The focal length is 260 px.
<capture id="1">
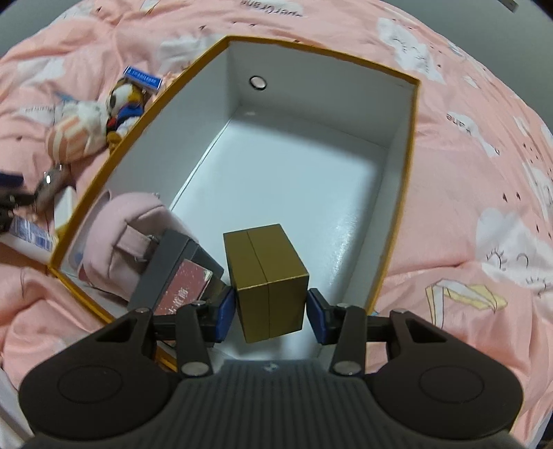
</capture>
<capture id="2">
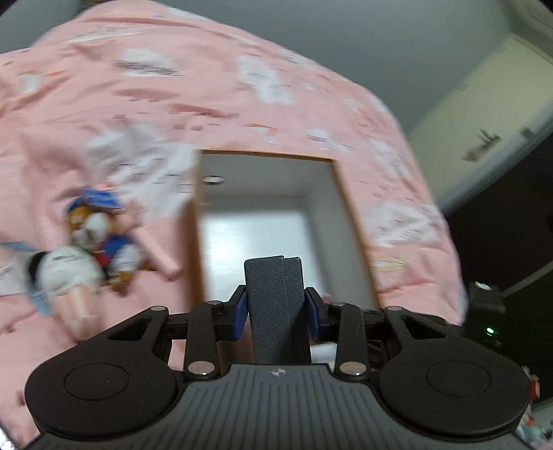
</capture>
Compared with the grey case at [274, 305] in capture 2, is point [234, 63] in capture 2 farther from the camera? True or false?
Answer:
True.
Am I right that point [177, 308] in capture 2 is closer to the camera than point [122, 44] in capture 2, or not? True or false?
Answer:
True.
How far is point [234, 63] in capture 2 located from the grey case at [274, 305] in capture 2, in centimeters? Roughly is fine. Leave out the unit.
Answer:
74
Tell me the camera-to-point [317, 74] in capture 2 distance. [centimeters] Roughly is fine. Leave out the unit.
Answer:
107
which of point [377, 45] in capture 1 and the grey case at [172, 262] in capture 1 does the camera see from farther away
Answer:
point [377, 45] in capture 1
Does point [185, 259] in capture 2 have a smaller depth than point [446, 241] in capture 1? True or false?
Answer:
False.
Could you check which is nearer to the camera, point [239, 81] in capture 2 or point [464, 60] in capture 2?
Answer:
point [239, 81] in capture 2
